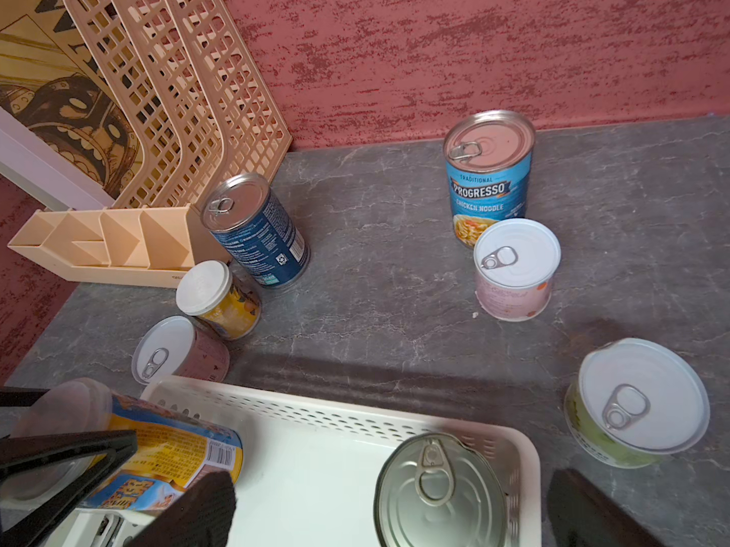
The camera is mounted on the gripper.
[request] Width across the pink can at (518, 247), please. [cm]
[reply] Just about 6.7 cm.
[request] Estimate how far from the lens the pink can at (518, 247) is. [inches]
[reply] It's roughly 12.6 in from the lens.
